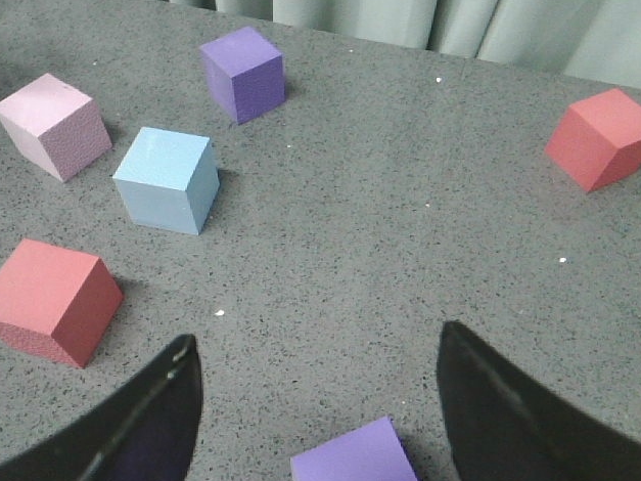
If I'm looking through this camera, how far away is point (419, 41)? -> About 60.6 centimeters.
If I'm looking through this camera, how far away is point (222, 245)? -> About 43.3 centimeters.
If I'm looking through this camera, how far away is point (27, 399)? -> About 35.5 centimeters.
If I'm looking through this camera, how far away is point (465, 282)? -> About 42.0 centimeters.
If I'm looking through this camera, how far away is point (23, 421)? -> About 34.6 centimeters.
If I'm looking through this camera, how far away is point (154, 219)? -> About 42.9 centimeters.
